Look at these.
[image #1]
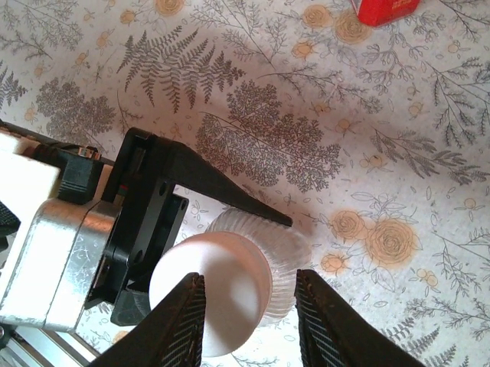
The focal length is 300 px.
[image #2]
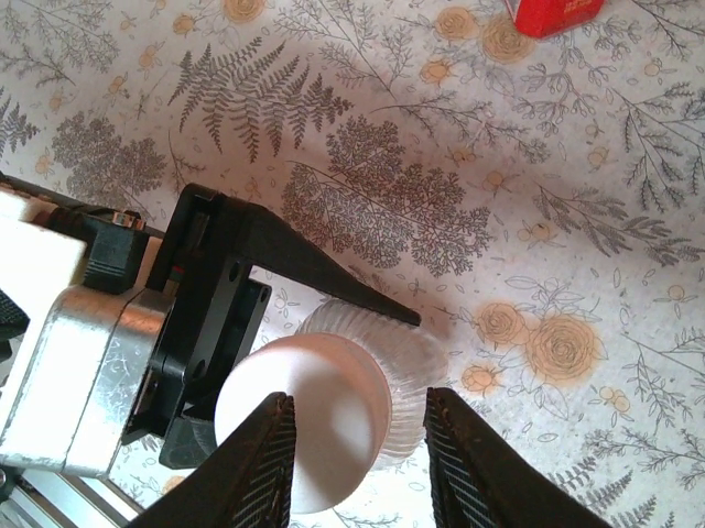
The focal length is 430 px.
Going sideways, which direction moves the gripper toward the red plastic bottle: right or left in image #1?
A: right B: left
A: right

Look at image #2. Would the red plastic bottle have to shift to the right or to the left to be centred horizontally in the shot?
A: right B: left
B: left

